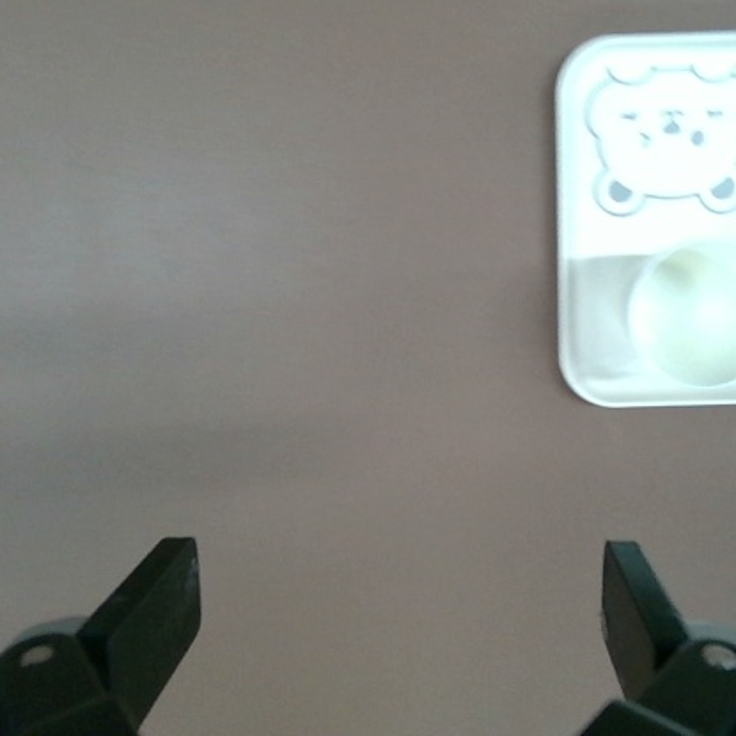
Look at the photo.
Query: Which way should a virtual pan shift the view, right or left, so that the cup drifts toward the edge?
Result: left
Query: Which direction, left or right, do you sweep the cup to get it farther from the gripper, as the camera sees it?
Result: right
